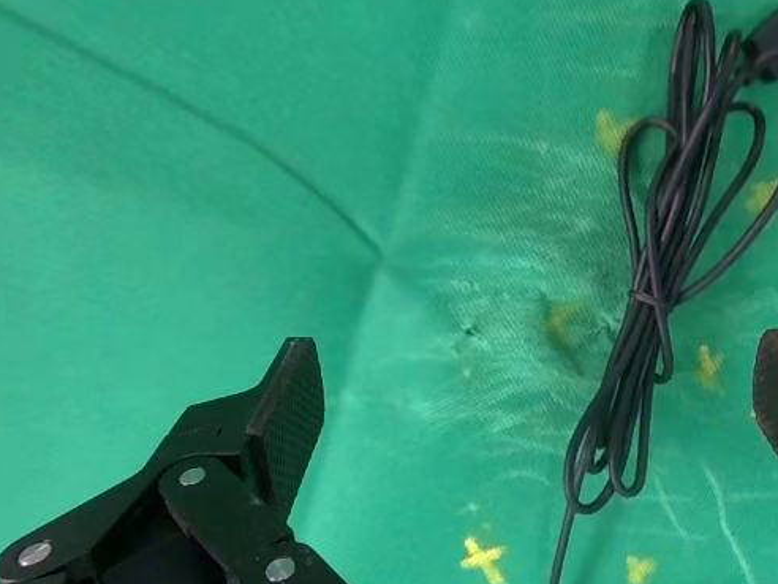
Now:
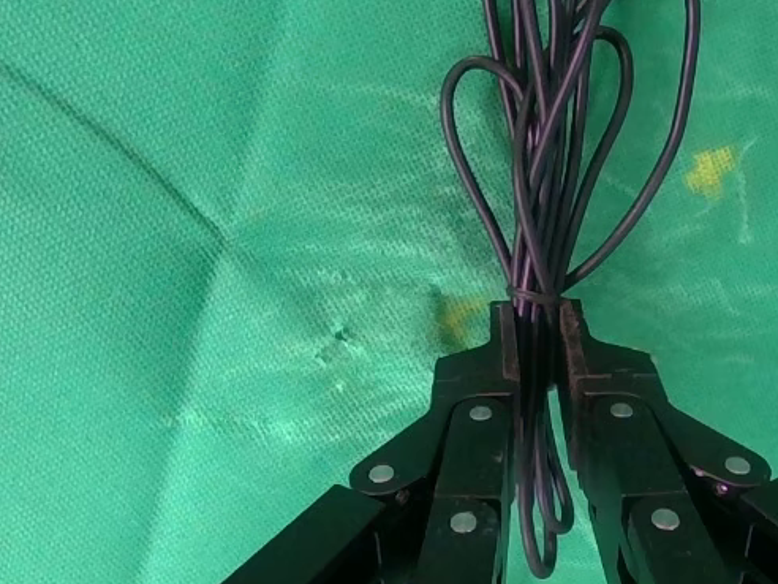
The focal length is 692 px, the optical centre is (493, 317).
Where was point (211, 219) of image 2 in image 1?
[373, 240]
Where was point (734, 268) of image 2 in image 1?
out of view
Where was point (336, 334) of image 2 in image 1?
[466, 331]
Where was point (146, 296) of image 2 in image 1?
[321, 300]
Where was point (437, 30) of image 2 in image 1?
[548, 92]
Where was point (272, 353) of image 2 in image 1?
[414, 346]
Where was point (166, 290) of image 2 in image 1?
[337, 295]
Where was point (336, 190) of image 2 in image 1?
[468, 216]
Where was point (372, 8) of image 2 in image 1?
[500, 76]
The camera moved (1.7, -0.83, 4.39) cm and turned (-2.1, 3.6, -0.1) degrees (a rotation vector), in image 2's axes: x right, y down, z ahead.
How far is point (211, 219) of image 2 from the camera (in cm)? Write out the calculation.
In image 1: (373, 240)
Lens distortion: small
Corrected for the turn = (373, 240) rotated by (2.1, -3.6, 0.1) degrees = (327, 213)
Disparity in x = 327 - 211 = 116 px
Pixels from centre = 327 - 493 = -166 px
Depth = (focal length * move right - pixels from centre * move ahead) / disparity = (692 * 1.7 - (-166) * 4.39) / 116 = (1176.4 - (-728.74)) / 116 = 1905.14 / 116 = 16.4 cm
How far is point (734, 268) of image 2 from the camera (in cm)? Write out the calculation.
In image 1: out of view, so can't triangulate
Estimated depth ~ 19.7 cm
